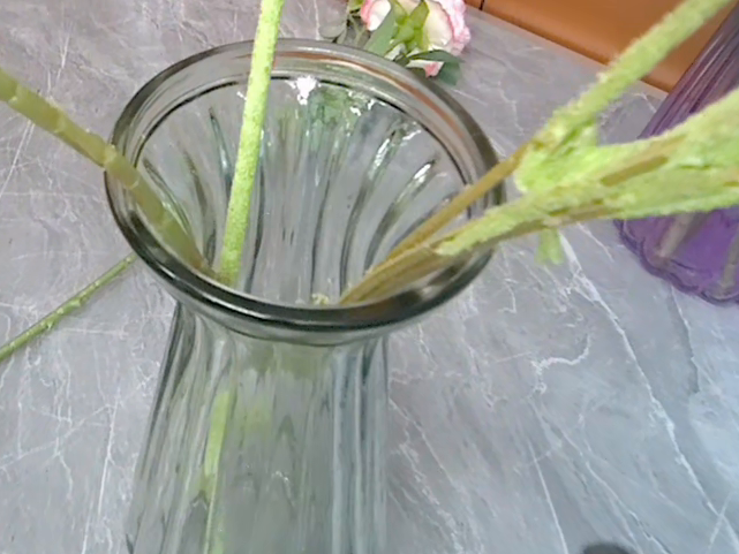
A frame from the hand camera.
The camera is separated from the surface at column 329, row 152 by 0.23 m.
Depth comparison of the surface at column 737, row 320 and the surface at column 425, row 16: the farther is the surface at column 425, row 16.
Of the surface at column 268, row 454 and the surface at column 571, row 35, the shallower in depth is the surface at column 268, row 454.
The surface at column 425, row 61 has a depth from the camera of 0.61 m.
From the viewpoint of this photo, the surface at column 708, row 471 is 0.43 m away.
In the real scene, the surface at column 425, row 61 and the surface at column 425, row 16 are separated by 0.04 m, point to point.
